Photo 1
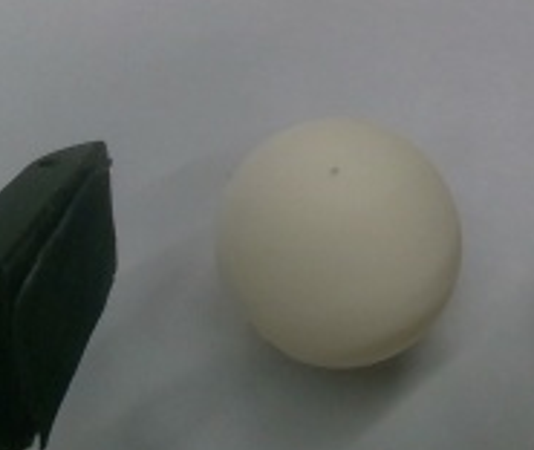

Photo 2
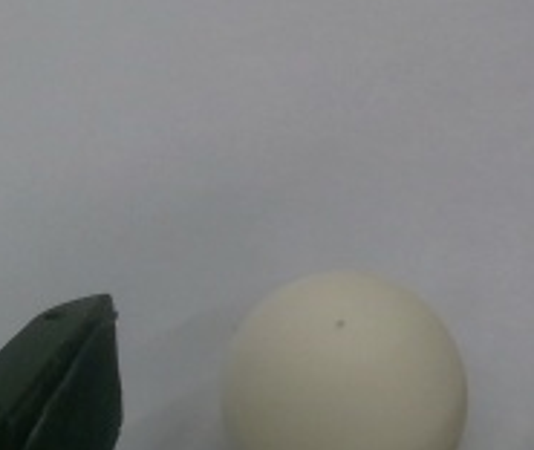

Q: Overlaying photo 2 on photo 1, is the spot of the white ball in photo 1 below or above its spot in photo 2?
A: above
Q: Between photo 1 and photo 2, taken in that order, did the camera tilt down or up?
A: up
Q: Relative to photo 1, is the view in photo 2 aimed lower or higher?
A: higher
